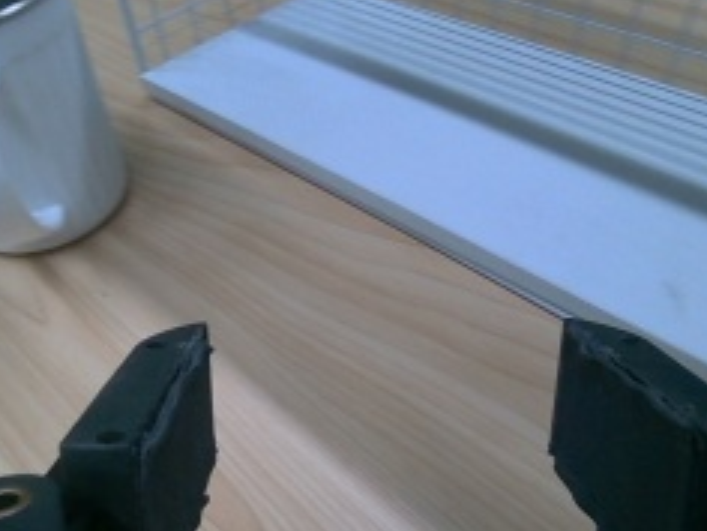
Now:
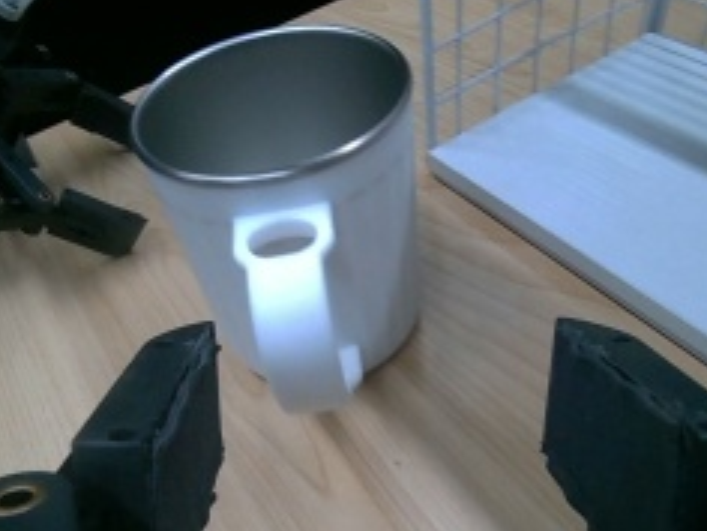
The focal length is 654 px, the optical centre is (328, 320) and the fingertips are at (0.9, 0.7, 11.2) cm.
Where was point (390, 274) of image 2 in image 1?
[76, 139]
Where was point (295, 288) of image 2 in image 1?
out of view
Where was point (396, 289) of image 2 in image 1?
[85, 153]
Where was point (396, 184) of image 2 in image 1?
[61, 55]
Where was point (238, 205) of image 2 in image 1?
out of view
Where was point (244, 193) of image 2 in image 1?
out of view
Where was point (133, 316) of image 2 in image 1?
out of view
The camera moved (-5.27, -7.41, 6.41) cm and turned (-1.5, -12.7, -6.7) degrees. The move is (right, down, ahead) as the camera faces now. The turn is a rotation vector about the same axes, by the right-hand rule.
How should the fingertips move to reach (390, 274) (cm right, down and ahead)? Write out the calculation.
In image 1: (76, 139)
Lens distortion: small
Without the rotation = (76, 139) rotated by (1.5, 12.7, 6.7) degrees = (252, 112)
Disparity in y = 112 - 274 = -162 px
Pixels from centre = 112 - 320 = -208 px
Depth = (focal length * move down - pixels from centre * move ahead) / disparity = (654 * (-7.41) - (-208) * 6.41) / (-162) = (-4846.14 - (-1333.28)) / (-162) = -3512.86 / (-162) = 21.7 cm
Right of the camera = (x - centre x) * depth / focal length = (390 - 328) * 21.7 / 654 = 2.1 cm
Down from the camera = (y - centre y) * depth / focal length = (274 - 320) * 21.7 / 654 = -1.5 cm
Offset = (right, down, depth) - fingertips = (2.1, -1.5, 21.7) - (0.9, 0.7, 11.2) = (1.2, -2.2, 10.5) cm
Would closing now pinch that exact spot? no
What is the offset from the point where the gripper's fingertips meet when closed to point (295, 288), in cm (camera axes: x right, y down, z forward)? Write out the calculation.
In image 1: out of view, so can't triangulate
Estimated depth ≈ 16.1 cm
Right of the camera = (x - centre x) * depth / focal length = (295 - 328) * 16.1 / 654 = -0.8 cm
Down from the camera = (y - centre y) * depth / focal length = (288 - 320) * 16.1 / 654 = -0.8 cm
Offset = (right, down, depth) - fingertips = (-0.8, -0.8, 16.1) - (0.9, 0.7, 11.2) = (-1.7, -1.5, 4.9) cm
Would closing now pinch that exact spot? no
